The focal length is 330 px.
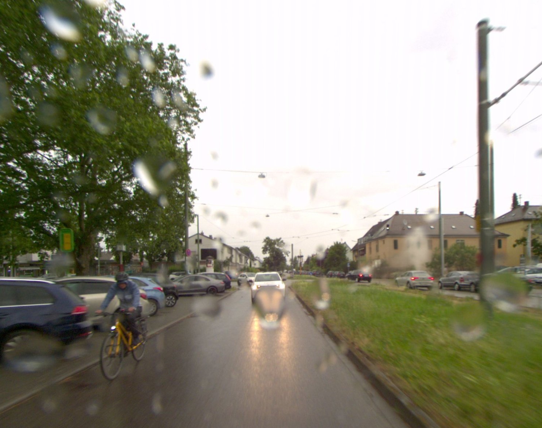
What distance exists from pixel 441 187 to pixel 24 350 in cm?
4293

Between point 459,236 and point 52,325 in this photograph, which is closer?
point 52,325

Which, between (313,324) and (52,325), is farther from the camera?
(313,324)

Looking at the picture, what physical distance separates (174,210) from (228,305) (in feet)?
45.6

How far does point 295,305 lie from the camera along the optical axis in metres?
14.6

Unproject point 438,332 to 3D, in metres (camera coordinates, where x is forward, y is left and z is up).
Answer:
(6.38, -3.46, -2.41)

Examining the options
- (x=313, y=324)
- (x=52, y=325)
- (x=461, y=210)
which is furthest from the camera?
(x=461, y=210)

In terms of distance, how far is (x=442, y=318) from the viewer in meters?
8.27

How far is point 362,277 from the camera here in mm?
37354

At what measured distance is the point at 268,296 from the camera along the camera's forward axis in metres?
15.8

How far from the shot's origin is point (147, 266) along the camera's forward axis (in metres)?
65.3

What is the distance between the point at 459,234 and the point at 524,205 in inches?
753

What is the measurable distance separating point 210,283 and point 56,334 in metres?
15.8

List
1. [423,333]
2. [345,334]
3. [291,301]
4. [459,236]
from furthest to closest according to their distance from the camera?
[459,236] > [291,301] > [345,334] > [423,333]

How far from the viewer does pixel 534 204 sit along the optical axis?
61339 millimetres

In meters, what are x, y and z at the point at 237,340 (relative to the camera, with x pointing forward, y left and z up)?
(7.77, 0.81, -3.11)

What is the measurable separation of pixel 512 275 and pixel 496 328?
611 inches

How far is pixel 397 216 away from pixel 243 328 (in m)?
52.7

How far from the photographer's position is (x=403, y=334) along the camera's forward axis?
6200 millimetres

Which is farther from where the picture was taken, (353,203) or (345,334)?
(353,203)

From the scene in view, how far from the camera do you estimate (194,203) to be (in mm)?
30809

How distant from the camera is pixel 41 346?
5633 millimetres

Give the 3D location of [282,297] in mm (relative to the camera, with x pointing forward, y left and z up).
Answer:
(16614, -629, -4319)
